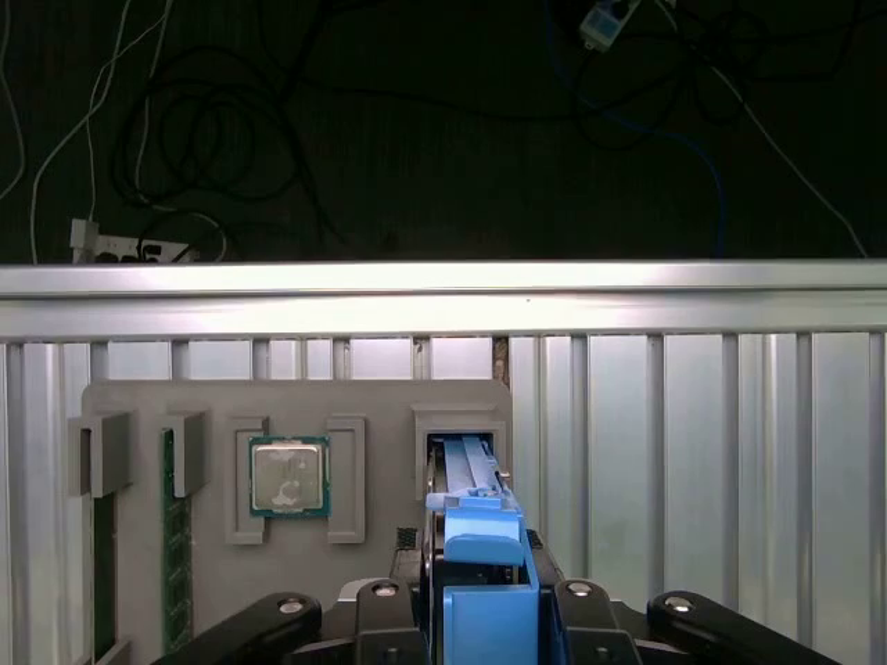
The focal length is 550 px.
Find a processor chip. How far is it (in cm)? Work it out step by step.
Pixel: (287, 467)
Endpoints: (288, 438), (288, 516)
Size in pixels = 516 - 438 = 78 px
Actual size ≈ 3.6 cm
Distance = focal length · actual size / size in pixels = 550 · 3.6 / 78 = 25.4 cm
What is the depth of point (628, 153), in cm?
110.4
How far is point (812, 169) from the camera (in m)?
1.125
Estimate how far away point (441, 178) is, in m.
1.088
